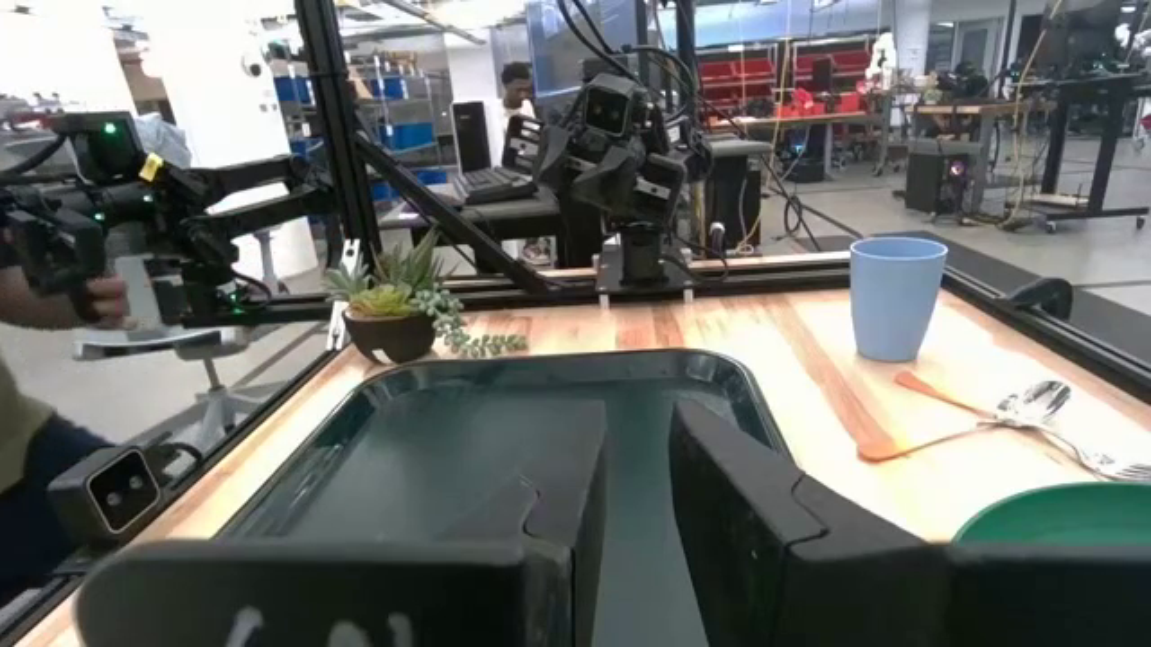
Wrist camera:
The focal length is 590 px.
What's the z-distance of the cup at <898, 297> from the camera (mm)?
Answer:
The cup at <898, 297> sits about 515 millimeters away.
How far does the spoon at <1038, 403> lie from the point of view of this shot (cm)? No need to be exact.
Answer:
About 43 centimeters.
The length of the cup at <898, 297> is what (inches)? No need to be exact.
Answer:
About 5 inches.
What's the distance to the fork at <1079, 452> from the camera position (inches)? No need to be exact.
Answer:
I'd estimate 15 inches.
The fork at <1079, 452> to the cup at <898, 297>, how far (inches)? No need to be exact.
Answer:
Around 7 inches.
